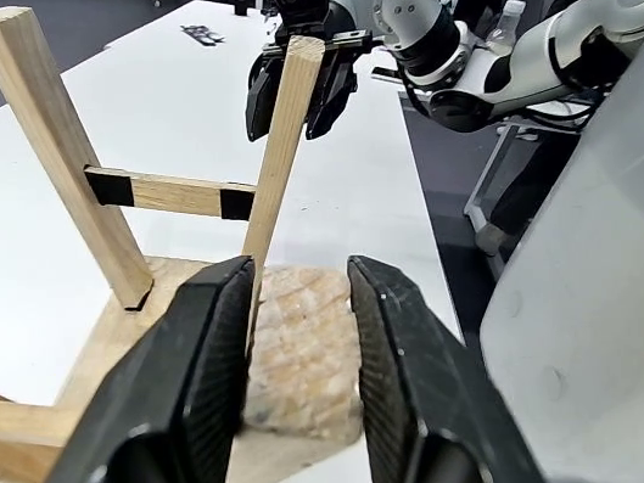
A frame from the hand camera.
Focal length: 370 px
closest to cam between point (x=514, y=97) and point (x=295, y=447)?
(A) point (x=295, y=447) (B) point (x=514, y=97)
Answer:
A
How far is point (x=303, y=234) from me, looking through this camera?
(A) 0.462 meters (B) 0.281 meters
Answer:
A
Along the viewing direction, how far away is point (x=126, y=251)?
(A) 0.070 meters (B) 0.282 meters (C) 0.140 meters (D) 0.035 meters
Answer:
B
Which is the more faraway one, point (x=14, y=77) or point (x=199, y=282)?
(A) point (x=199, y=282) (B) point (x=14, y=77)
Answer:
B
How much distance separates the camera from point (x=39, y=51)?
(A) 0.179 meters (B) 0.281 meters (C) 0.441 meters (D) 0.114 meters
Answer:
A
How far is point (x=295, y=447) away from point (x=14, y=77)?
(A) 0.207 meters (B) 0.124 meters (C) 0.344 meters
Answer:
A
